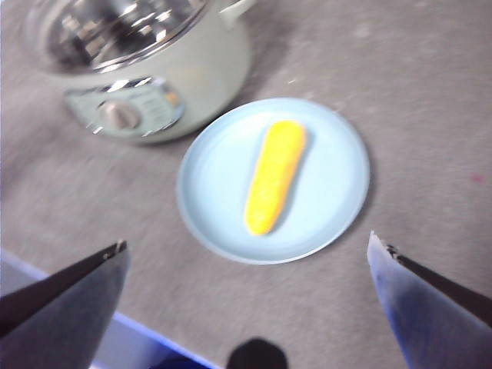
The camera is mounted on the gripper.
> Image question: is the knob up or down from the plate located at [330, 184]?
up
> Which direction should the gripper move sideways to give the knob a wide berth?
right
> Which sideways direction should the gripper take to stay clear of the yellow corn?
left
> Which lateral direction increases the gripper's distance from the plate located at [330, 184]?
left
